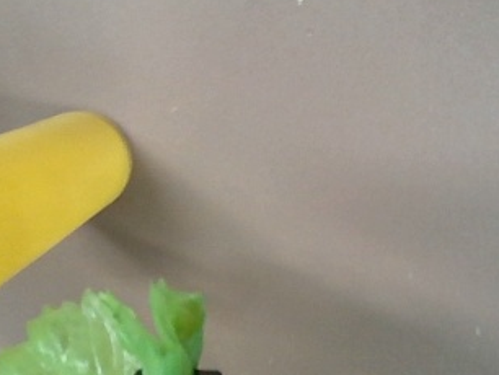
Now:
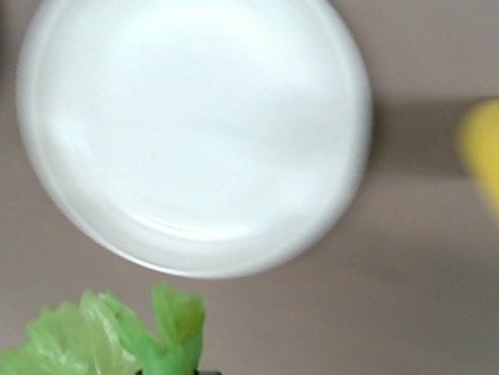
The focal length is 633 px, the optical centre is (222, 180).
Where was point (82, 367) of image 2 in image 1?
moved
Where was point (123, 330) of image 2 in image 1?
moved
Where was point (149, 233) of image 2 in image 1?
out of view
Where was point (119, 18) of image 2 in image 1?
out of view
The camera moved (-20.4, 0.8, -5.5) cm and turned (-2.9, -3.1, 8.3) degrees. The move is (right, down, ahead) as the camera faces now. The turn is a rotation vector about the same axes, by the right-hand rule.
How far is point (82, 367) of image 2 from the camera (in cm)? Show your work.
Same point in image 1: it moved, so can't triangulate
Depth by eye ≈ 17.7 cm
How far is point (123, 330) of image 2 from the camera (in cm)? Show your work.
Same point in image 1: it moved, so can't triangulate
Depth by eye ≈ 17.7 cm
